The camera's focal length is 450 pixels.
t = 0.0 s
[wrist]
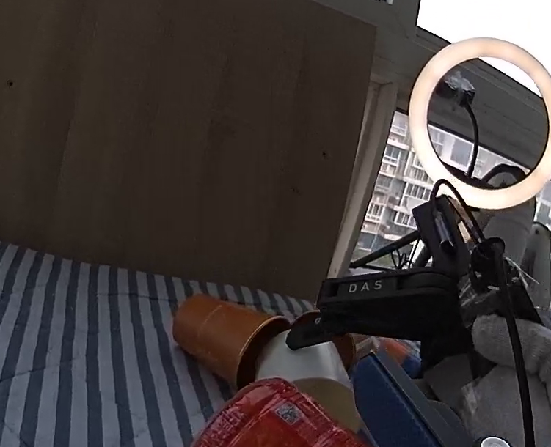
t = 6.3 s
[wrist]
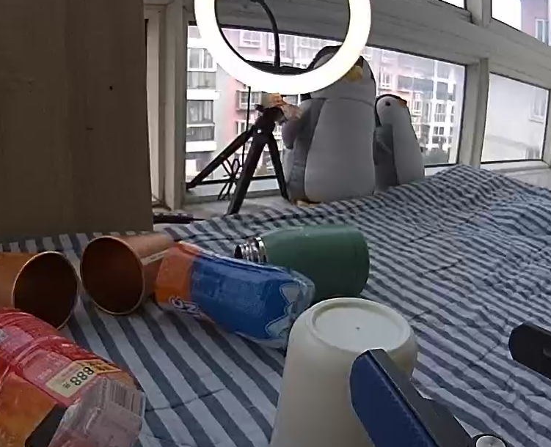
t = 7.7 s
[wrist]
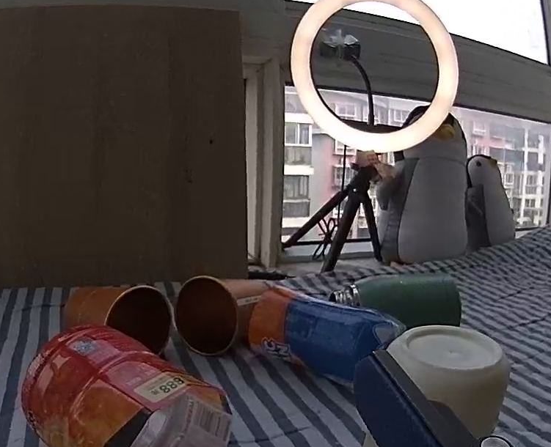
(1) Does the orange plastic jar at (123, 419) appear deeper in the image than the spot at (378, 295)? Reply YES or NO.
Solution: NO
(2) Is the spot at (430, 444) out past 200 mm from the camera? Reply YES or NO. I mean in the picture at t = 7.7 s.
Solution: NO
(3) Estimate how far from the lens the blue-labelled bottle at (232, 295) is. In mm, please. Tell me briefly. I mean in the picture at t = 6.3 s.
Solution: I'd estimate 359 mm.
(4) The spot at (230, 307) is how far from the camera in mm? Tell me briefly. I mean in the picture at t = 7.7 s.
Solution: The camera is 399 mm from the spot at (230, 307).
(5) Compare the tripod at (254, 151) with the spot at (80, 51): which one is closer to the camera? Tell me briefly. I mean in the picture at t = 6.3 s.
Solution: The spot at (80, 51) is closest.
